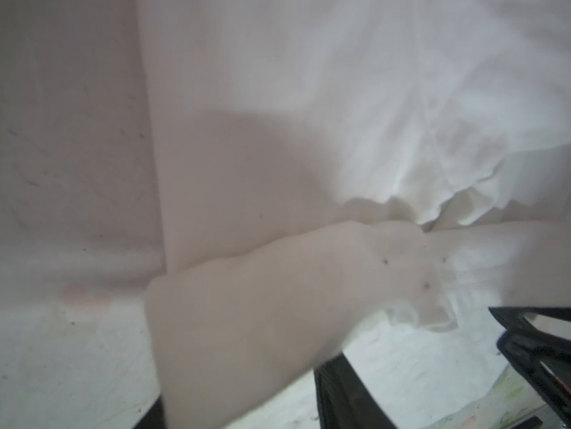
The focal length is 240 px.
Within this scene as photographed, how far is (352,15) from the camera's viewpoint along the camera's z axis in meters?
0.069

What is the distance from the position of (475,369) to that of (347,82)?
27.4 centimetres

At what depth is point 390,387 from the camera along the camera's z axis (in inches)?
7.67

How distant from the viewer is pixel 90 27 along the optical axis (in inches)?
2.27

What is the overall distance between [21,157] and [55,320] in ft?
0.189

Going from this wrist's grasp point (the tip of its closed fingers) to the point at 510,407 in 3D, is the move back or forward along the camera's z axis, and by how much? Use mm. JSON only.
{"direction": "forward", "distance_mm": 272}

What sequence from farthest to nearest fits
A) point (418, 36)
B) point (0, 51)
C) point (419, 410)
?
point (419, 410) > point (418, 36) > point (0, 51)

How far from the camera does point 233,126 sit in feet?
0.251

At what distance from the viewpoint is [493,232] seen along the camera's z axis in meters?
0.139

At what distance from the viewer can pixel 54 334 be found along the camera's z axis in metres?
0.086

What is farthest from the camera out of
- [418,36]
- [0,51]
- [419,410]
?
[419,410]

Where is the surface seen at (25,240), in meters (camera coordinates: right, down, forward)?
(-0.083, 0.008, 0.071)

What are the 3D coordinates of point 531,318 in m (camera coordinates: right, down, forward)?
(0.129, 0.051, 0.140)

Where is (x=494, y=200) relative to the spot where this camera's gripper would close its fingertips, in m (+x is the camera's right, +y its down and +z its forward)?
(0.113, -0.055, 0.035)

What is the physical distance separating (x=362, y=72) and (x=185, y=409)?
0.337 ft

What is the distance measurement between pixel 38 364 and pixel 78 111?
0.094 m

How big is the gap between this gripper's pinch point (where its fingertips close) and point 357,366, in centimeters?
10.3

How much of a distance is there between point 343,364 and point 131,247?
0.264 ft

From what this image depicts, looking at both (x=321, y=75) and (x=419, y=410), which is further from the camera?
(x=419, y=410)

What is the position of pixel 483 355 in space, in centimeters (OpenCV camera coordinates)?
(17.1, 11.4, 22.8)

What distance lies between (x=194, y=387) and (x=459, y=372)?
9.70 inches

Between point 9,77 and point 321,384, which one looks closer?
point 9,77

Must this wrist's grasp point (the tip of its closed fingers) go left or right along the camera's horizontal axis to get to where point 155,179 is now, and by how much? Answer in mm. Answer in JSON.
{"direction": "left", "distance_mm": 35}

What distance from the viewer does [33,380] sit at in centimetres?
9.0

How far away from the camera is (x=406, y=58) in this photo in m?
0.080

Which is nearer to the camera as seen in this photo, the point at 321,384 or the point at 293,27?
the point at 293,27

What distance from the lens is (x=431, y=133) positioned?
0.311ft
